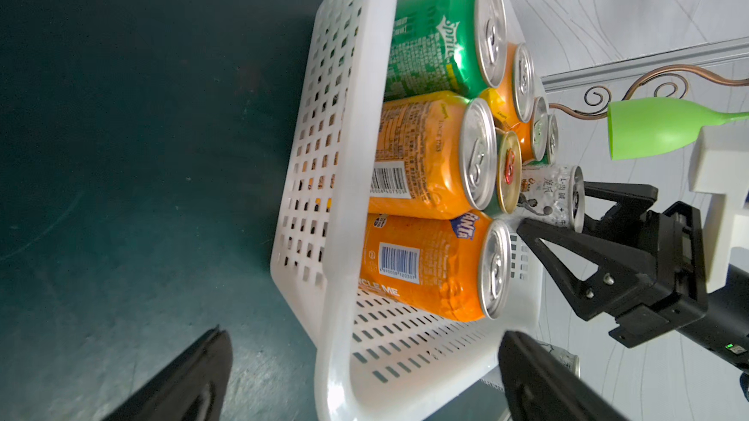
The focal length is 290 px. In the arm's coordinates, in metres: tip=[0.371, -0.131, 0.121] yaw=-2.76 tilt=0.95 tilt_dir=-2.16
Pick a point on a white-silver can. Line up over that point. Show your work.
White-silver can: at (548, 191)
Going straight down, the gripper lands at: (350, 340)
Gap right in the image ≈ 0.197 m
Gap up in the image ≈ 0.047 m
Image right, in the arm's axes = (cos(yaw), sin(yaw)) = (cos(-2.76), sin(-2.76)) = (-0.928, -0.372)
Image up, in the arm's axes = (-sin(yaw), cos(yaw)) = (0.372, -0.928)
Move = gap right * image right + gap up * image up = 0.197 * (-0.928, -0.372) + 0.047 * (0.372, -0.928) = (-0.165, -0.117) m
New position = tip + move = (0.371, -0.131) + (-0.165, -0.117) = (0.206, -0.248) m
Length of the move = sqrt((-0.165)^2 + (-0.117)^2) = 0.202 m
Already lined up (within 0.02 m)? 0.202 >= 0.02, so no
